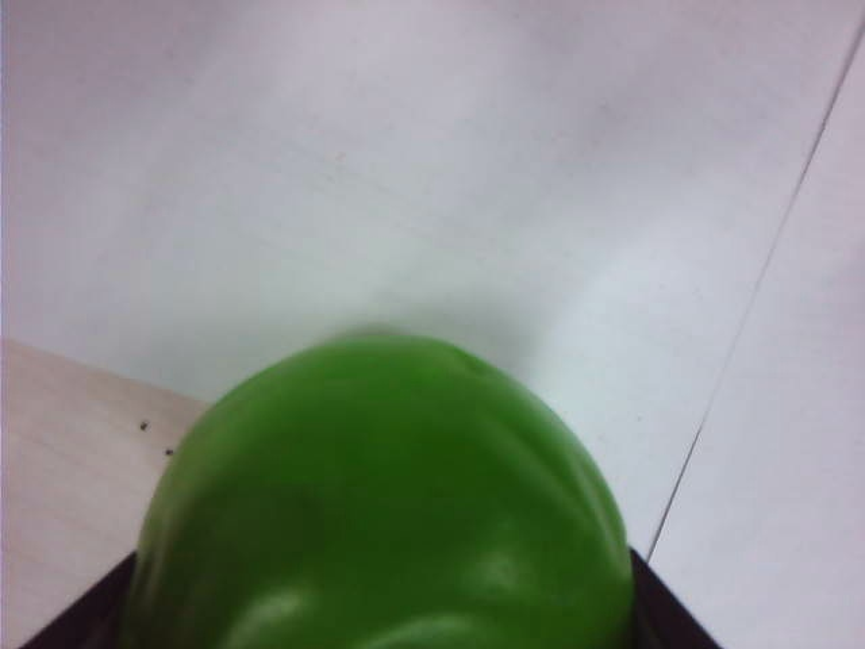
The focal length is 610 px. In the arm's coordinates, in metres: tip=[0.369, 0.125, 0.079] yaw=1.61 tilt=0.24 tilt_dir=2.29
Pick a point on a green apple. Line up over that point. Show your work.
Green apple: at (380, 507)
Going straight down, the gripper lands at: (367, 415)
Error right in the image ≈ -0.001 m
Error up in the image ≈ 0.022 m (as if seen from straight overhead; perspective puts the point's pixel below the landing spot)
Image right, in the arm's axes = (cos(yaw), sin(yaw)) = (cos(1.61), sin(1.61)) = (-0.039, 0.999)
Image up, in the arm's axes = (-sin(yaw), cos(yaw)) = (-0.999, -0.039)
Move = error right × image right + error up × image up = -0.001 × (-0.039, 0.999) + 0.022 × (-0.999, -0.039) = (-0.022, -0.002) m
Target = tip + move = (0.369, 0.125) + (-0.022, -0.002) = (0.347, 0.123) m
Distance to move = √((-0.022)² + (-0.002)²) = 0.022 m
Lined up before moving (within 0.02 m)? 0.022 ≥ 0.02, so no
